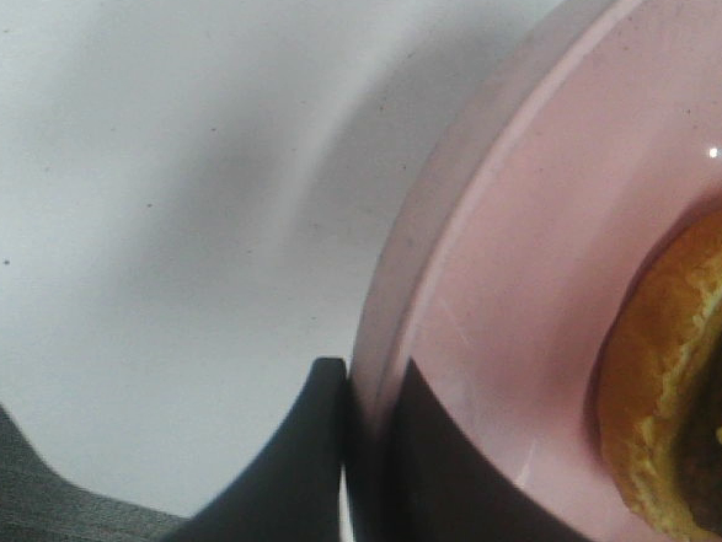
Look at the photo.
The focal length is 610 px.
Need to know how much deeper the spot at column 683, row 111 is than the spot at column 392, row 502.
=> Relative to the camera, the spot at column 683, row 111 is deeper than the spot at column 392, row 502 by 2.9 cm.
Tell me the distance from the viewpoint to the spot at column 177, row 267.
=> The distance between the lens and the spot at column 177, row 267 is 20.3 cm.
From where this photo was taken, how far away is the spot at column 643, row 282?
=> The camera is separated from the spot at column 643, row 282 by 13.6 cm.
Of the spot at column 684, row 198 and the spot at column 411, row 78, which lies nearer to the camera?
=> Looking at the spot at column 684, row 198 and the spot at column 411, row 78, what sits nearer the lens is the spot at column 684, row 198.
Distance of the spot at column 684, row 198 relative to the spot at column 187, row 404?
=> The Euclidean distance from the spot at column 187, row 404 to the spot at column 684, row 198 measures 16.8 cm.
